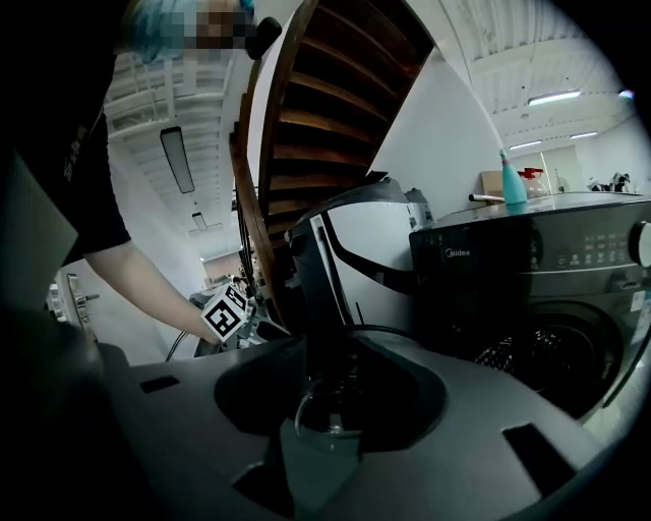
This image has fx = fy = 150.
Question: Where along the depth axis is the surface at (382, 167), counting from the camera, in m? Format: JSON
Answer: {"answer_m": 1.548}

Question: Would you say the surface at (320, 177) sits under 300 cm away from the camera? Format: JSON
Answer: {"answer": true}

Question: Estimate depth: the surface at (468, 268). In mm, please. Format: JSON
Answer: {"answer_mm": 225}

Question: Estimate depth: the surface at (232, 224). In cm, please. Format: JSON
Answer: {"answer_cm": 441.0}

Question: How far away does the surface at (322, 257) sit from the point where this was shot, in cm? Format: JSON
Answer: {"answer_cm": 72.4}

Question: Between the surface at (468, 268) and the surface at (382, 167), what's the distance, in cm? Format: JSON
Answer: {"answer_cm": 175.6}

